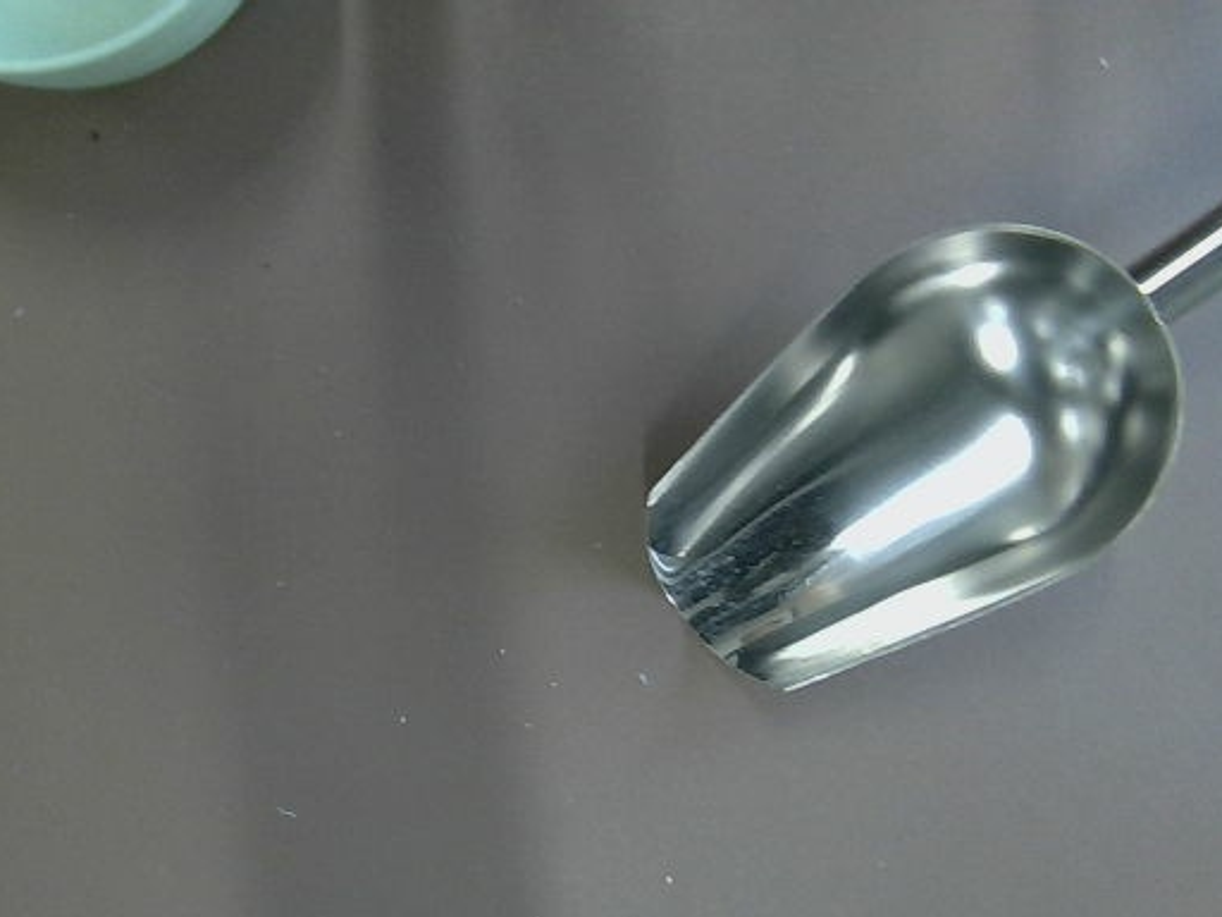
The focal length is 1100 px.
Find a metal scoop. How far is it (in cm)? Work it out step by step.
Position in the image: (960, 435)
Edge pixels: (920, 243), (1145, 506)
Size in pixels = sqrt((1145 - 920)^2 + (506 - 243)^2) = 346 px
True size: about 9.1 cm
Depth = focal length * true size / size in pixels = 1100 * 9.1 / 346 = 28.9 cm
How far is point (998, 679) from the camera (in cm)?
33.3
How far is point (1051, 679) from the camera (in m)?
0.332
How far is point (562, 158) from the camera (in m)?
0.329
